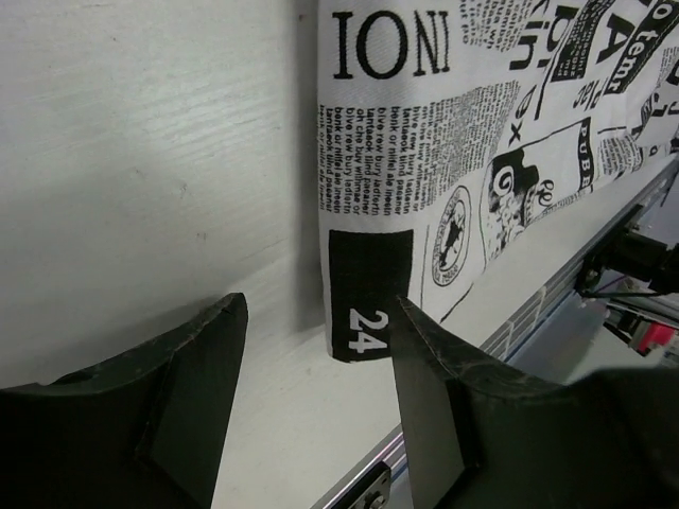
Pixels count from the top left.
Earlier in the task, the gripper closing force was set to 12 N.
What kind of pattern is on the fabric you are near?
Black-and-white newspaper-style print
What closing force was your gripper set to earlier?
12 N
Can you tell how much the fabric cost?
I can't tell its price from the photo.
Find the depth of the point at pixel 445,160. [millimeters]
157 millimeters
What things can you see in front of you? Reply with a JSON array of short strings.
["printed fabric", "pale flat surface", "black gripper fingers", "metal rail"]
